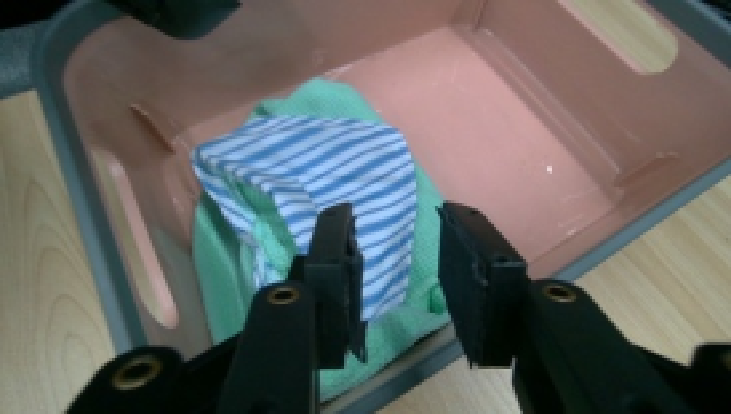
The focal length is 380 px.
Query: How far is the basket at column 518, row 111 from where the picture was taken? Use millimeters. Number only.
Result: 250
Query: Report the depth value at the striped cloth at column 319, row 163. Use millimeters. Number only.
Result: 196
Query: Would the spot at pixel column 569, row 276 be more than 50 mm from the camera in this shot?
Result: yes
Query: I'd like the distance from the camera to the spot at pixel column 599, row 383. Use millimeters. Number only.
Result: 48
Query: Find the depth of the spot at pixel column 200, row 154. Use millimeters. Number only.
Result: 184
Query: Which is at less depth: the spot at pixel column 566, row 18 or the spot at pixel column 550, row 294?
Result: spot at pixel column 550, row 294
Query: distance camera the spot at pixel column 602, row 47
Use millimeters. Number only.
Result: 215
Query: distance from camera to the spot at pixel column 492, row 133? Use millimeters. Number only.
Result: 242
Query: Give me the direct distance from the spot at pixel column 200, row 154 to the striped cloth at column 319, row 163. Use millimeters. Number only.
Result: 58
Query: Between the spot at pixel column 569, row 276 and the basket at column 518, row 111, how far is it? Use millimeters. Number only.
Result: 162
